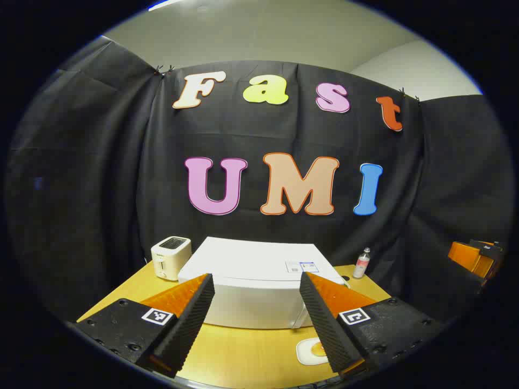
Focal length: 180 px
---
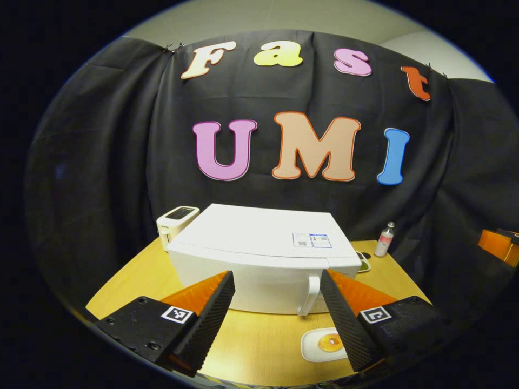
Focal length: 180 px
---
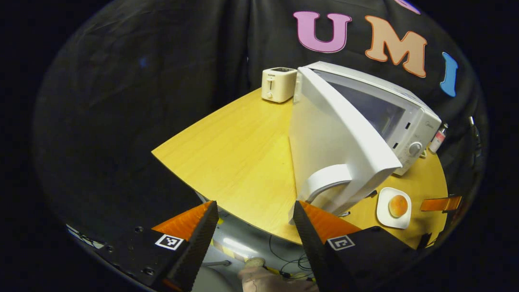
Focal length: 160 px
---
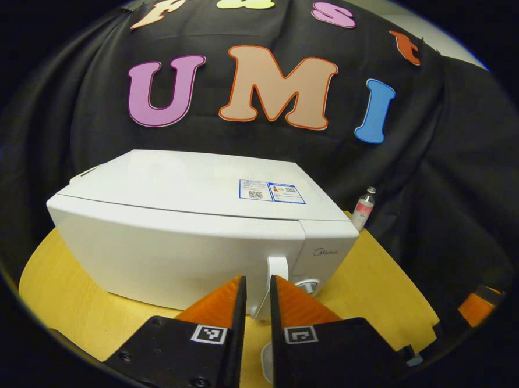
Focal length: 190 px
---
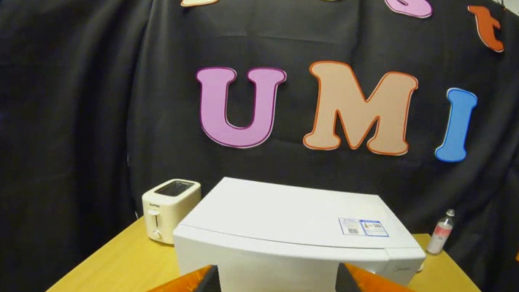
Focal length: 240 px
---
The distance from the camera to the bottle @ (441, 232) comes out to 48.8 centimetres.
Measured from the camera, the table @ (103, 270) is 40.4 centimetres away.
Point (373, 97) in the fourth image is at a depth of 48.0 centimetres.
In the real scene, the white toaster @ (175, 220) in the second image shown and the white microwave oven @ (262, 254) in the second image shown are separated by 43.9 centimetres, point to point.
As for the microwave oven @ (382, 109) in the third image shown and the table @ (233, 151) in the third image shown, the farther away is the table.
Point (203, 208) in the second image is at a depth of 78.3 centimetres.
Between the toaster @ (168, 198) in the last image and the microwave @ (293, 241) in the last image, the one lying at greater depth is the toaster.
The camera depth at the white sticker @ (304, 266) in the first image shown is 41.2 centimetres.
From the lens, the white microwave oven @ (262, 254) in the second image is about 30.6 centimetres away.
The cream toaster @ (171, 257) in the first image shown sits 55.8 centimetres from the camera.
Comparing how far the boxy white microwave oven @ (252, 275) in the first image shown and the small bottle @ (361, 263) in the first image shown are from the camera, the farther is the small bottle.
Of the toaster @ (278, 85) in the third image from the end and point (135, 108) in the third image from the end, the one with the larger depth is the toaster @ (278, 85) in the third image from the end.
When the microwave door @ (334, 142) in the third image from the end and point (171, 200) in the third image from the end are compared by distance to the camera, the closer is the microwave door @ (334, 142) in the third image from the end.
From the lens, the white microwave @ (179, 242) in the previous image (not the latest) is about 15.3 centimetres away.
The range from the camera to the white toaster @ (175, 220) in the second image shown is 60.0 centimetres.
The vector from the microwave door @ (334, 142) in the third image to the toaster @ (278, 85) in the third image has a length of 53.2 centimetres.
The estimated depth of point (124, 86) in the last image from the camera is 75.3 centimetres.
